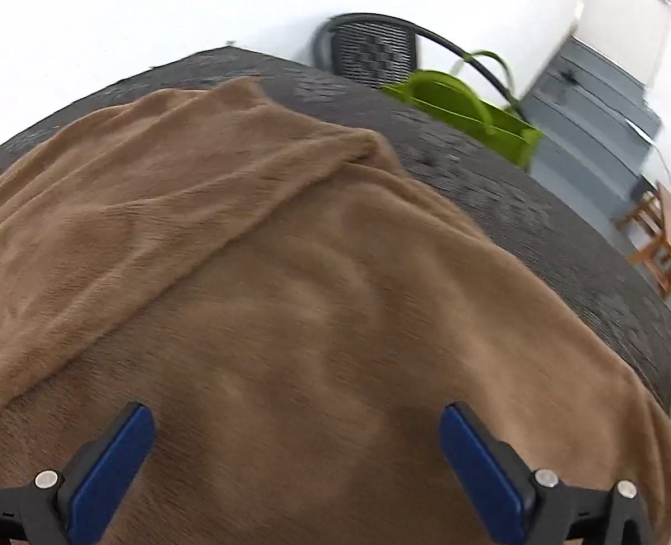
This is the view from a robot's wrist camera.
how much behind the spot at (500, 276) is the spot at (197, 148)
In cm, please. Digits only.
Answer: 5.4
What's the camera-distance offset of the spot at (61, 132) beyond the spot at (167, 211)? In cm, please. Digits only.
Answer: 7.6
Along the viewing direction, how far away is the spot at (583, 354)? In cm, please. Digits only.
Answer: 14.6
